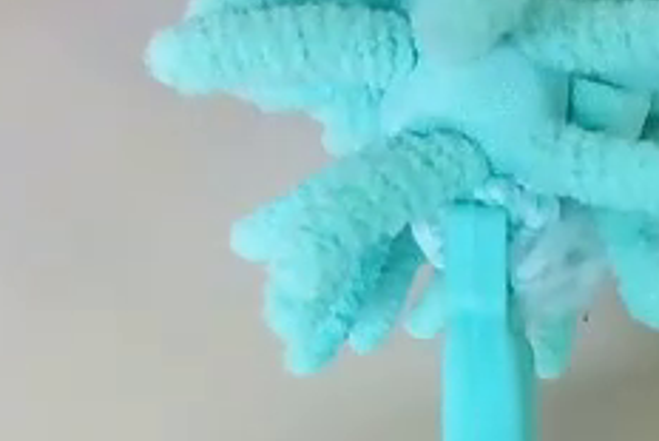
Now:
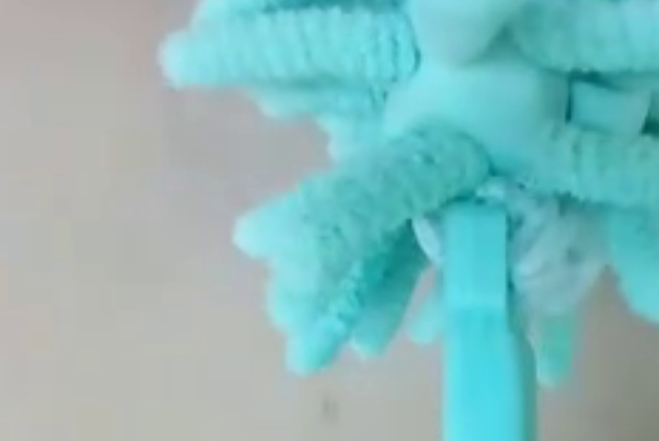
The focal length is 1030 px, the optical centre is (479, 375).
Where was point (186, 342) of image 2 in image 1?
[212, 231]
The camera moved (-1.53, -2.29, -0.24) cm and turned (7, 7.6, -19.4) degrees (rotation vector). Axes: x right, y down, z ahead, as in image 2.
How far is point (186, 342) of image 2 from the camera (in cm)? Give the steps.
In image 1: (212, 231)
Lens distortion: too large to triangulate
Depth by eye ≈ 23.4 cm
